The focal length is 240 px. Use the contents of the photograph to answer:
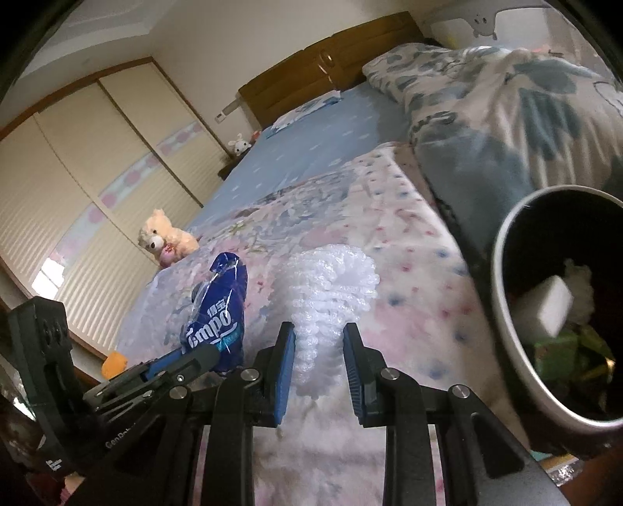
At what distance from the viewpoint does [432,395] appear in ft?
0.214

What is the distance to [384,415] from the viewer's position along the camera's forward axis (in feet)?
0.202

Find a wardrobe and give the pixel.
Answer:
(78,187)

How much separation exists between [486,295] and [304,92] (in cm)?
226.9

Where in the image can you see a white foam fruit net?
(329, 288)

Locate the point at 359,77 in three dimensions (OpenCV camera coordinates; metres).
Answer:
(0.364, -1.630, 1.563)

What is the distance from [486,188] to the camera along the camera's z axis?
0.214m

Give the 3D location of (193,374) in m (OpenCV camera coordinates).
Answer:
(-0.081, 0.070, 0.131)

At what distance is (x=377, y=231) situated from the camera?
0.237m

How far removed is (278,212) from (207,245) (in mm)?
218

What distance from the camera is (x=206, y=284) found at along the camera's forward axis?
175mm

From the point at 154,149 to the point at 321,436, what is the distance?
2267 mm

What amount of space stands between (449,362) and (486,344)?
2.6 centimetres

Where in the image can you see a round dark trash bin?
(561, 311)

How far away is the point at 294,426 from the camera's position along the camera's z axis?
14.6 cm

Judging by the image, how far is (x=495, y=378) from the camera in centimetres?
9.8

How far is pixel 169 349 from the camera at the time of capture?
31.8cm

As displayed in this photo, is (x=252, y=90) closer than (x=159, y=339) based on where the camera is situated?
No

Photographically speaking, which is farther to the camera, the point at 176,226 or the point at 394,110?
the point at 176,226

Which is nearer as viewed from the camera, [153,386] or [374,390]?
[374,390]
